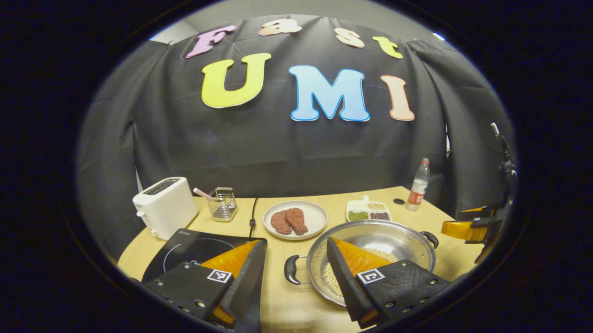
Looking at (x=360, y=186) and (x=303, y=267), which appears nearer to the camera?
(x=303, y=267)

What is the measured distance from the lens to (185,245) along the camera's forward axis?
0.837ft

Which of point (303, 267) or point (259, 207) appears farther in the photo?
point (259, 207)

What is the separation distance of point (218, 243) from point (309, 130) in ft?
1.91

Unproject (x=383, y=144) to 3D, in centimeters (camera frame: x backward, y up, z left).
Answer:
(-66.3, 15.0, -45.8)

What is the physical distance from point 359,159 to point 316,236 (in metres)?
0.47

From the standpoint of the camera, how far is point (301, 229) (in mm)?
413

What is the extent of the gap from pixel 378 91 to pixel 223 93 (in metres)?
0.76

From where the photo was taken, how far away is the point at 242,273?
0.257ft

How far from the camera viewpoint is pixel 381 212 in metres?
0.47

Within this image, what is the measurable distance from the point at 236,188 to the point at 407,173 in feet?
3.25

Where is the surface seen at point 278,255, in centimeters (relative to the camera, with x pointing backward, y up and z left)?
(-33.1, -25.7, 4.5)

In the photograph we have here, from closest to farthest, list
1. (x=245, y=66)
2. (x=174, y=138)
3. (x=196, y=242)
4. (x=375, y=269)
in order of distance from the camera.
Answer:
1. (x=375, y=269)
2. (x=196, y=242)
3. (x=245, y=66)
4. (x=174, y=138)

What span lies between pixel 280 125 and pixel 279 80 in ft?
0.78

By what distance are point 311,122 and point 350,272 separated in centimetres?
62.5

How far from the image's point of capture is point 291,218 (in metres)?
0.46

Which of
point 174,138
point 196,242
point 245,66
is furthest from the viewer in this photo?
point 174,138

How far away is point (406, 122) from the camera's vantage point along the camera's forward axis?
0.63m

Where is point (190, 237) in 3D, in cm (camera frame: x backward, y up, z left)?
(-29.0, -21.2, 28.9)

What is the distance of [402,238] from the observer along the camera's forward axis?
271 mm

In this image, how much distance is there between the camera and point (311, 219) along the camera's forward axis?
0.48m

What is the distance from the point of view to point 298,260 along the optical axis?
0.31 m

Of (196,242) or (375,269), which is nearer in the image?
(375,269)
